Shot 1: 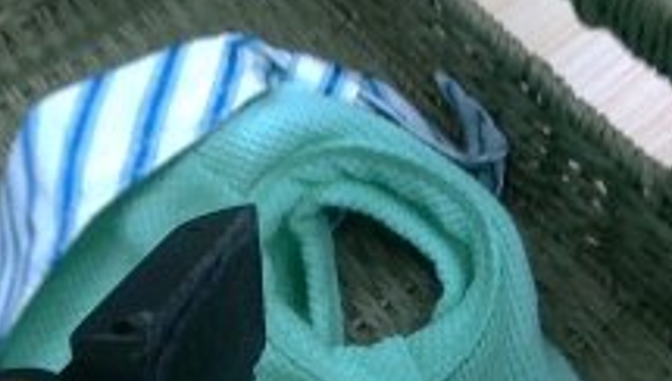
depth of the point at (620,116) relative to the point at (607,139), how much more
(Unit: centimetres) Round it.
8 centimeters

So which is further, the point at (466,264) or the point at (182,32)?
the point at (182,32)

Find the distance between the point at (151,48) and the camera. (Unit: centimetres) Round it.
27 centimeters

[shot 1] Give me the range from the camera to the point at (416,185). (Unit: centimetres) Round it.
18 centimeters

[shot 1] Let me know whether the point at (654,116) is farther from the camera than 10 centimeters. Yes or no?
yes

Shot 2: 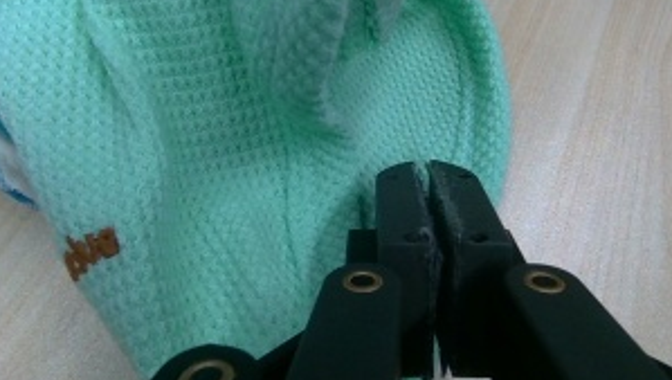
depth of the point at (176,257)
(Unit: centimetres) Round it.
9 centimeters

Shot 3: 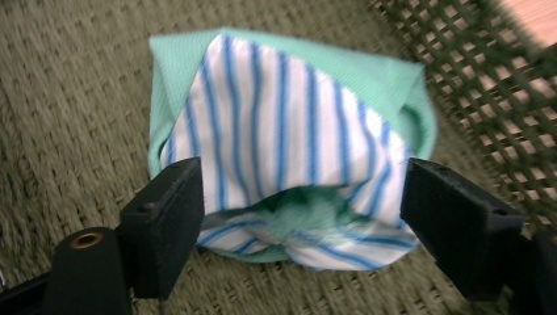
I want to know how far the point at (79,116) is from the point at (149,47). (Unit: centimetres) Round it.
6 centimeters

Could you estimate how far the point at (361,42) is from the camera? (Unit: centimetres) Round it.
20 centimeters

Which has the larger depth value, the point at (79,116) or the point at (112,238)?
the point at (79,116)

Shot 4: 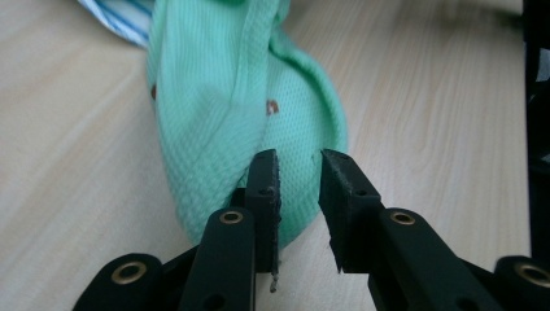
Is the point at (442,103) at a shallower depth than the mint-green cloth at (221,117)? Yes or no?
no

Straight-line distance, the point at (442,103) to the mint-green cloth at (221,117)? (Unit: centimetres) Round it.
15 centimeters

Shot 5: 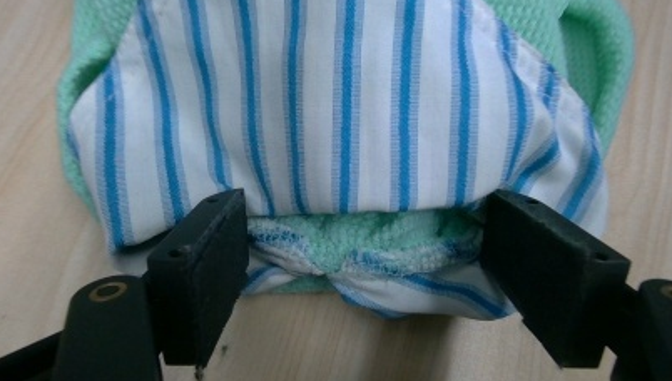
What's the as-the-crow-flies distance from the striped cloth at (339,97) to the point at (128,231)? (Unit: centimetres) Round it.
6 centimeters

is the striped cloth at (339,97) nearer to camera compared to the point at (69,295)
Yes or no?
yes

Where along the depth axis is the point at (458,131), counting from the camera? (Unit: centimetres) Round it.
8 centimeters

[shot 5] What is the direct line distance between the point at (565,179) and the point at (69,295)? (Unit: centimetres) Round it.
14 centimeters

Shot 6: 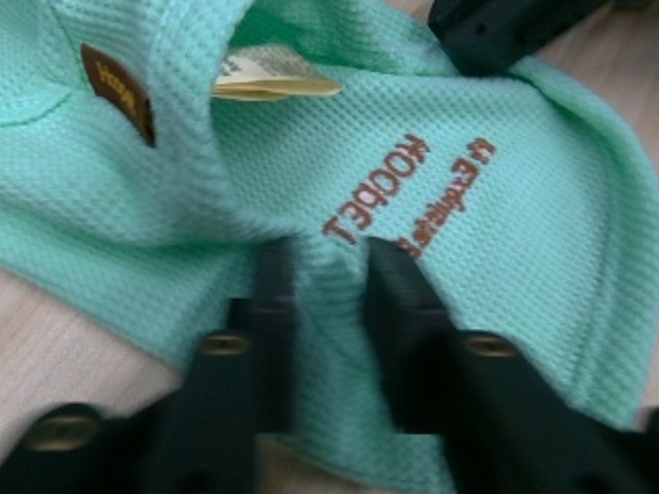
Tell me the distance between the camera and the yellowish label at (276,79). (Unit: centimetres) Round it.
10 centimeters

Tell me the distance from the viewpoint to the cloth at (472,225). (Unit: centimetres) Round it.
11 centimeters

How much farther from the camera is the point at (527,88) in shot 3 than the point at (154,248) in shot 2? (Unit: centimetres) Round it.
6 centimeters

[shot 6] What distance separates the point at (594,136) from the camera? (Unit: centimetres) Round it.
14 centimeters

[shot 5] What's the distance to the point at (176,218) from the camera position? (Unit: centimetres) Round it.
9 centimeters

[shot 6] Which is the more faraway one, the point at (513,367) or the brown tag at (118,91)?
the brown tag at (118,91)

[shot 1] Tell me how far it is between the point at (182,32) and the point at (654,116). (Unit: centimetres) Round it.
18 centimeters

